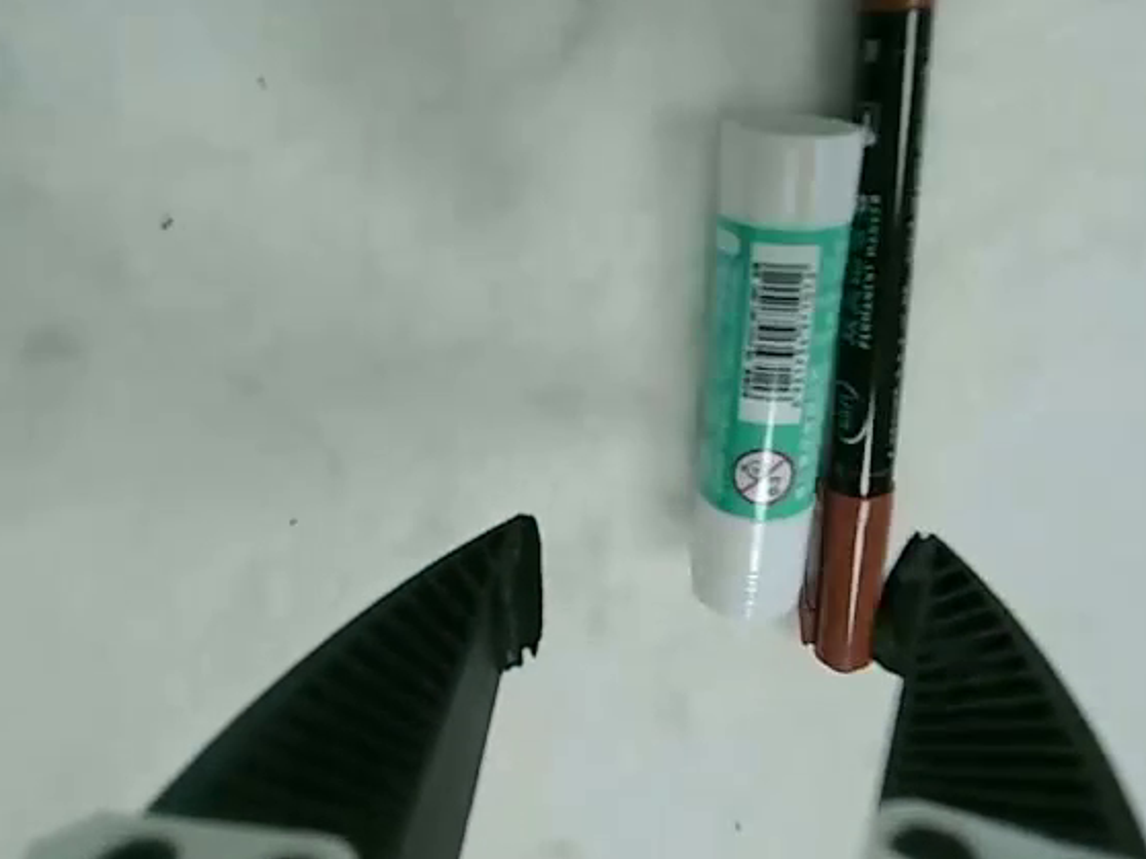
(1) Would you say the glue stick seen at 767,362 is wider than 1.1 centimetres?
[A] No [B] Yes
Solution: [B] Yes
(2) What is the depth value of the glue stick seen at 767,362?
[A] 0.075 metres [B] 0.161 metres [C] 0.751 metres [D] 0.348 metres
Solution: [B] 0.161 metres
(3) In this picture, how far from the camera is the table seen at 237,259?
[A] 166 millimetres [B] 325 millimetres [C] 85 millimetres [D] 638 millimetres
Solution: [A] 166 millimetres
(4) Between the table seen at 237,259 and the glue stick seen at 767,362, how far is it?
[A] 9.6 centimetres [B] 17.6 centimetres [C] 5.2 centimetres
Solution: [A] 9.6 centimetres
